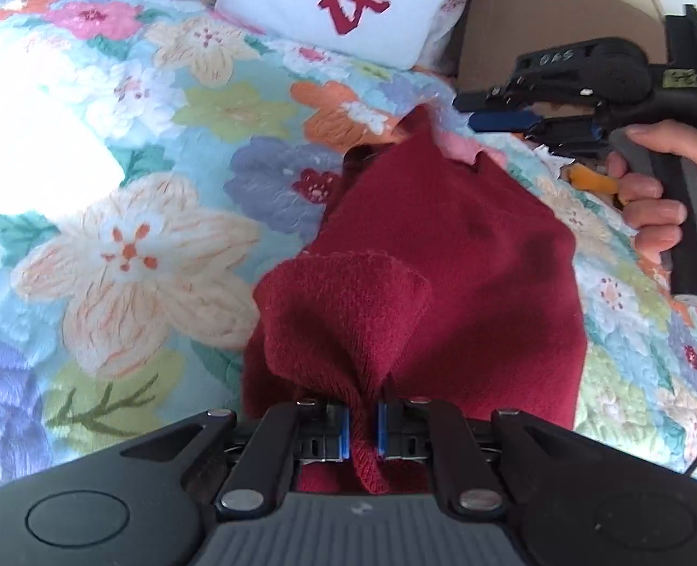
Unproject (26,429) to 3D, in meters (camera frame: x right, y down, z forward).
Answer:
(-0.134, 0.060, 0.119)

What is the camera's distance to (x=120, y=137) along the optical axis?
0.867ft

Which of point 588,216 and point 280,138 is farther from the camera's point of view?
point 588,216

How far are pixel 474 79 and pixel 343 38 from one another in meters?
0.23

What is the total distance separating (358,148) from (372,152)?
0.01 meters

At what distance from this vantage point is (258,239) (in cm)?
25.5

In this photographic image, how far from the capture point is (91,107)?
26.9 cm

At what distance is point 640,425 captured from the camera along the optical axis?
286mm

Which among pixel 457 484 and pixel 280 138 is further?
pixel 280 138

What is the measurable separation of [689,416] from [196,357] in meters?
0.52

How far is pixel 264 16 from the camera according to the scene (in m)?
0.50

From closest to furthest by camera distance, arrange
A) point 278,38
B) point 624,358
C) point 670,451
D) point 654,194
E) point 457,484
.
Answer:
point 457,484 → point 654,194 → point 670,451 → point 624,358 → point 278,38

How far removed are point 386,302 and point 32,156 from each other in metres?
0.26

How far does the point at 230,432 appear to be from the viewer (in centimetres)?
8.8

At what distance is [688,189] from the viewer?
0.522 feet

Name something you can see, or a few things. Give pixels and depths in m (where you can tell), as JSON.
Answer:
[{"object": "floral quilt", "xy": [138, 257], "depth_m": 0.205}, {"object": "dark red knit garment", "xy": [468, 257]}]

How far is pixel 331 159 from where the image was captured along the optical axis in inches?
14.00

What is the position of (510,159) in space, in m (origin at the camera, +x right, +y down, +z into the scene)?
(0.238, -0.183, 0.545)
